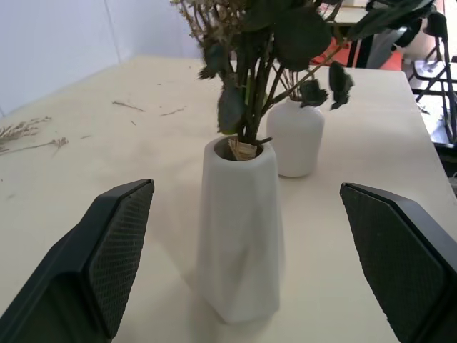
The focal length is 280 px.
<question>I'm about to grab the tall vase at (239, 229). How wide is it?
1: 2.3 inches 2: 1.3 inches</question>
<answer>1</answer>
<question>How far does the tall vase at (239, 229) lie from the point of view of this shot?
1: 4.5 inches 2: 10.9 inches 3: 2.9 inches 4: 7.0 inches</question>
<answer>4</answer>
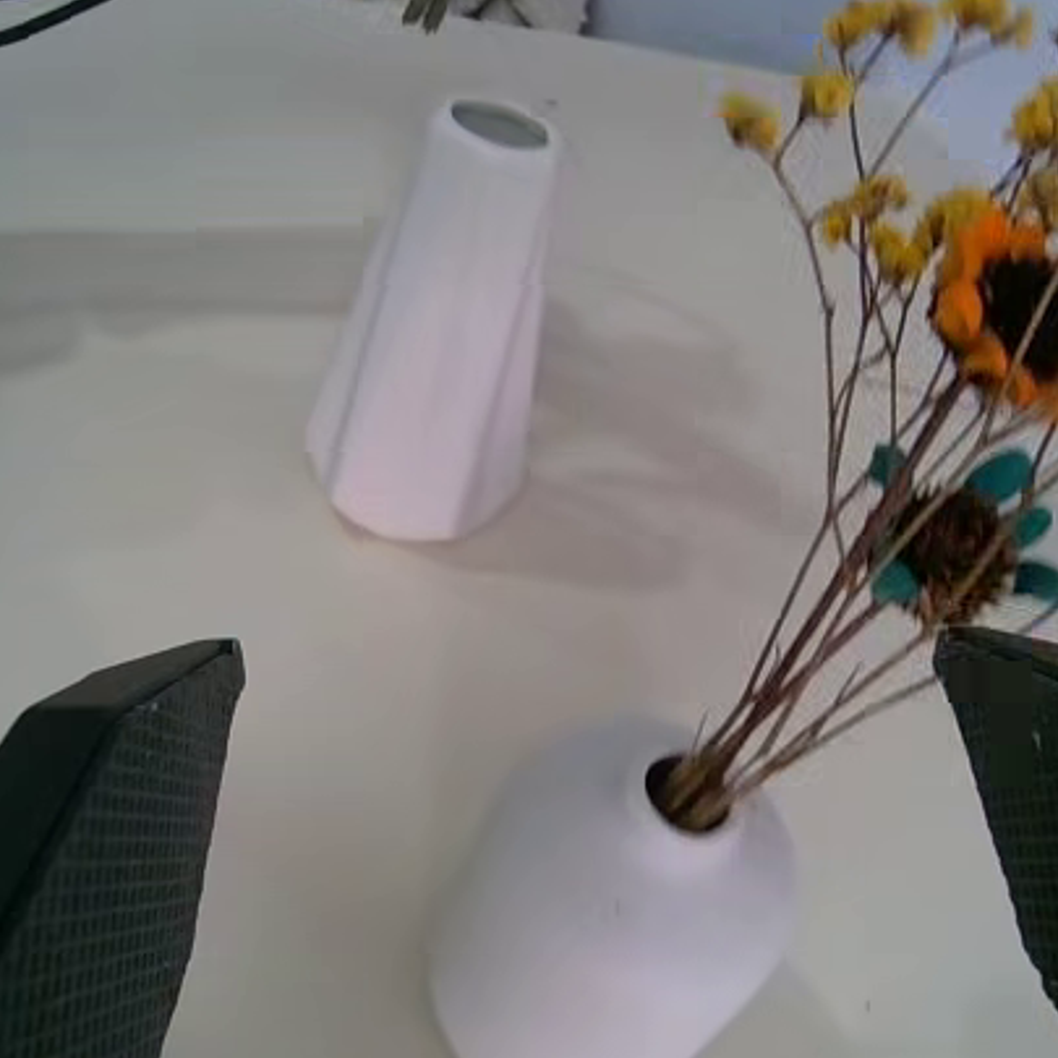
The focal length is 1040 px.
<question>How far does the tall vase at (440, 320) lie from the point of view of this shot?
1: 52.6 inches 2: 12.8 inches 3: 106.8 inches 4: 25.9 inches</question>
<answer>2</answer>
